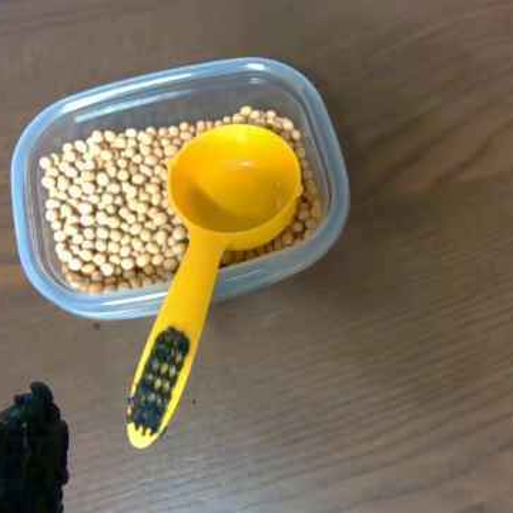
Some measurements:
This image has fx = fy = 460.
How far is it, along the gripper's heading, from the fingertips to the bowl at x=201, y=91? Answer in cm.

About 19 centimeters

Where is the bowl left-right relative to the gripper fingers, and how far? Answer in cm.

Left: 4 centimeters

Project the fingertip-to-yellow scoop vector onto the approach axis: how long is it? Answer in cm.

About 17 centimeters

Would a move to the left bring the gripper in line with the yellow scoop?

Yes

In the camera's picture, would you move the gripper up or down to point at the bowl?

Up

